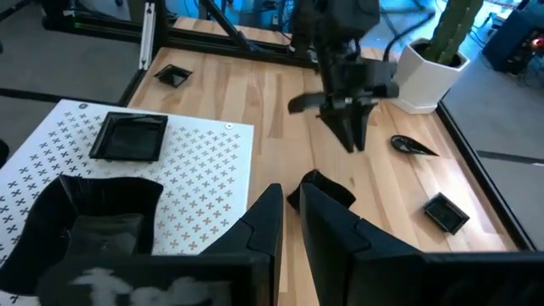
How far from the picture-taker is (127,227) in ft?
0.757

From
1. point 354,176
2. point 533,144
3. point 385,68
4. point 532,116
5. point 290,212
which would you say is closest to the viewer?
point 385,68

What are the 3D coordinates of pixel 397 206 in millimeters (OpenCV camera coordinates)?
(225, 99, 492)

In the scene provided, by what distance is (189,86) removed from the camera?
2.055 feet

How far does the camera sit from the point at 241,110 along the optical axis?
59.9 cm

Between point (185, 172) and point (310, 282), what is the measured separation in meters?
0.235

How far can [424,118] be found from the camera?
26.91 inches

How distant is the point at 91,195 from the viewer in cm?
23.3

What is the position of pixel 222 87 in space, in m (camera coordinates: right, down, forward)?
(-0.114, -0.147, 0.644)

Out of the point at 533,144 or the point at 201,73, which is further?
the point at 533,144

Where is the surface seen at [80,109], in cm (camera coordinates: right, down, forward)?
(-22.2, -4.8, 31.9)

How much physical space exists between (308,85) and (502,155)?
2130 mm

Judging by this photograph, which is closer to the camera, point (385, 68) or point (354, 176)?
point (385, 68)

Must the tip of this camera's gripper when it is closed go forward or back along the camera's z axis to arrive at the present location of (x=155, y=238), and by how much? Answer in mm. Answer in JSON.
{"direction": "forward", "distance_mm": 126}

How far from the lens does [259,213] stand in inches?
3.05

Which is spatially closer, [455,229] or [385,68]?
[385,68]

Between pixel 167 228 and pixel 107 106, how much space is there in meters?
0.181

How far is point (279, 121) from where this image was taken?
1.950 feet

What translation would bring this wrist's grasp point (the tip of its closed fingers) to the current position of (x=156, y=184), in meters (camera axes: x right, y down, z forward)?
(-0.107, 0.010, 0.124)

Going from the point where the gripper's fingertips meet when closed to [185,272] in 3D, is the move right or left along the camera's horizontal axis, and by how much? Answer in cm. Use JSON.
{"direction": "left", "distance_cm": 2.1}

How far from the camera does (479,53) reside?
332.1 centimetres

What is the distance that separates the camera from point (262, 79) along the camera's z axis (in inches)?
27.19

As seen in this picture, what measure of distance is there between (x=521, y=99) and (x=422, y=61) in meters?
2.975

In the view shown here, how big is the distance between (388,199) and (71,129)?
0.486m

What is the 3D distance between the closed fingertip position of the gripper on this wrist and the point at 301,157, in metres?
0.427

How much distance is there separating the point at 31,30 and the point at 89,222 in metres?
2.851

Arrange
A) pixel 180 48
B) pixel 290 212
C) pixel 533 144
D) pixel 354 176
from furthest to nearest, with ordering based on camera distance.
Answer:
1. pixel 533 144
2. pixel 180 48
3. pixel 354 176
4. pixel 290 212
